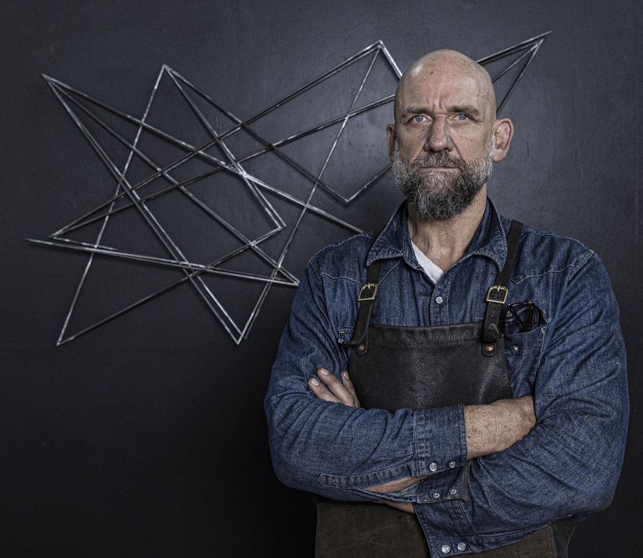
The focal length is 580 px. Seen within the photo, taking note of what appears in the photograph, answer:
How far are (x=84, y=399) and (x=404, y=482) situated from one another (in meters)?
1.32

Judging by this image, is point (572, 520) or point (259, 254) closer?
point (572, 520)

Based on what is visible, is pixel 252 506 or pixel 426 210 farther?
pixel 252 506

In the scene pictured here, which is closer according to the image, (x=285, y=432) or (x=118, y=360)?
(x=285, y=432)

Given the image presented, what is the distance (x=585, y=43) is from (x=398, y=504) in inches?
63.0

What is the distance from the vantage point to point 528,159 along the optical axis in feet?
6.41

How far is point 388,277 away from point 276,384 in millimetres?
355

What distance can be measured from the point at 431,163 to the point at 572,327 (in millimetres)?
467

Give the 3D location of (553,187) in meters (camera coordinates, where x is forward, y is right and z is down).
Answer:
(1.96, 0.78, -0.31)

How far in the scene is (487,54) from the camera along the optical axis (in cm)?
193

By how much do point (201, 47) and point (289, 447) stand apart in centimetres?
142

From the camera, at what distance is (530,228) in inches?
53.2

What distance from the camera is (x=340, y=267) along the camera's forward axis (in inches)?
55.2

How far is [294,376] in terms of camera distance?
1280mm

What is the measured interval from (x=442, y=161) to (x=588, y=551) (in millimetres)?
1454

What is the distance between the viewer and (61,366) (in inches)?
78.9

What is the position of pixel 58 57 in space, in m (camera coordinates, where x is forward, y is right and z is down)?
(1.99, -0.89, -0.75)

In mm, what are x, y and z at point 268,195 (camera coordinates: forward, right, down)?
(1979, -180, -281)

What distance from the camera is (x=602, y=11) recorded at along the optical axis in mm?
1927

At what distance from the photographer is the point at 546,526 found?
1152mm

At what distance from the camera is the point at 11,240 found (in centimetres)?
201
